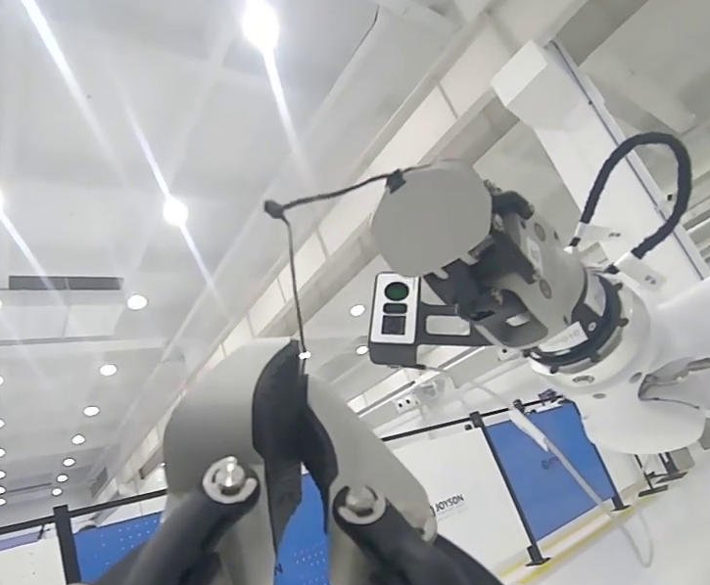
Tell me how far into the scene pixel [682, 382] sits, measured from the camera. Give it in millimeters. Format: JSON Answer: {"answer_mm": 286}
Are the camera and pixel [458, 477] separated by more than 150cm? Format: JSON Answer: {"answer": true}
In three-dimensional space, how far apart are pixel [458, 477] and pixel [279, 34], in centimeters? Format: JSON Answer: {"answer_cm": 423.5}
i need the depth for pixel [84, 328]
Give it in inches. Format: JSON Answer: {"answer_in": 222.0}
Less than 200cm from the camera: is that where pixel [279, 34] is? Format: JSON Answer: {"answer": false}
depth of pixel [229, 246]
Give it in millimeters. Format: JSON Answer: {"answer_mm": 5862}
